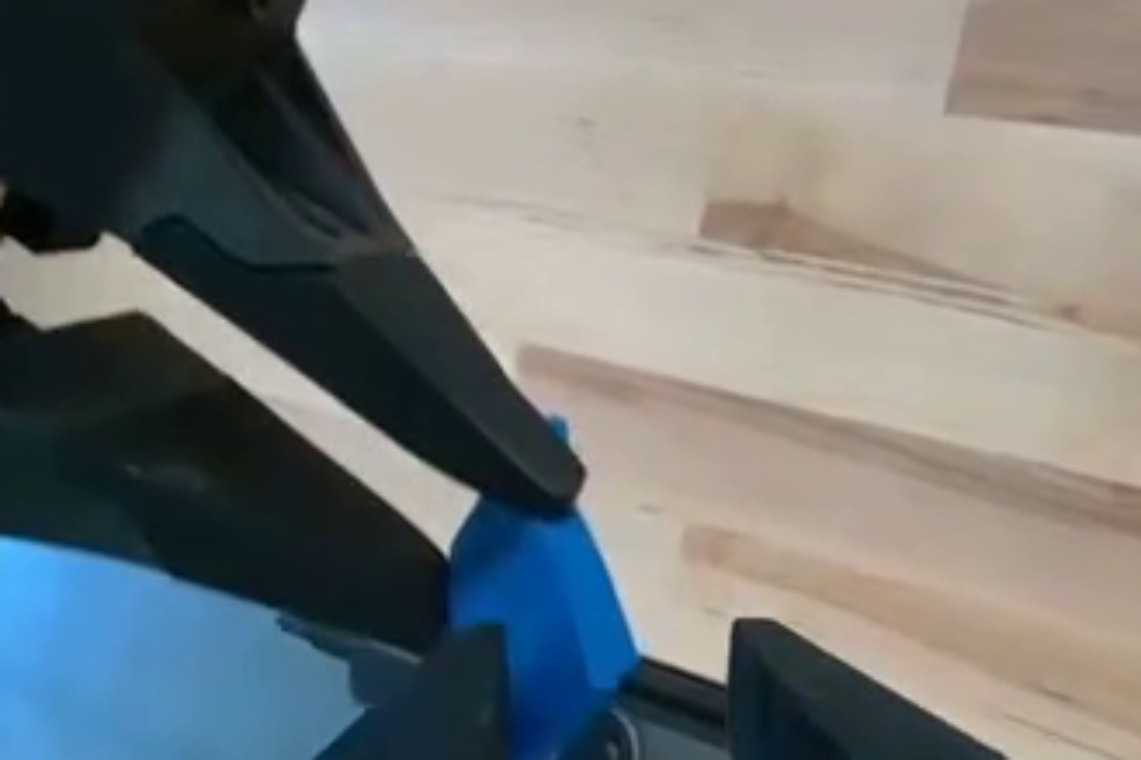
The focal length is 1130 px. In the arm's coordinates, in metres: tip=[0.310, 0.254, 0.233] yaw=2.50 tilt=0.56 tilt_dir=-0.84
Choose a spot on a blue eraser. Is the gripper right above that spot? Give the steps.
Blue eraser: at (528, 577)
Spot straight below the gripper: (634, 669)
Offset right in the picture ≈ -0.013 m
Offset up in the picture ≈ 0.006 m
Picture right, in the arm's axes = (cos(yaw), sin(yaw)) = (cos(2.50), sin(2.50)) = (-0.801, 0.598)
Picture up, in the arm's axes = (-sin(yaw), cos(yaw)) = (-0.598, -0.801)
Move = offset right * picture right + offset up * picture up = -0.013 * (-0.801, 0.598) + 0.006 * (-0.598, -0.801) = (0.007, -0.013) m
Target = tip + move = (0.310, 0.254) + (0.007, -0.013) = (0.317, 0.241) m
Length of the move = sqrt(0.007^2 + (-0.013)^2) = 0.015 m
Lined up (within 0.02 m)? 0.015 < 0.02, so yes
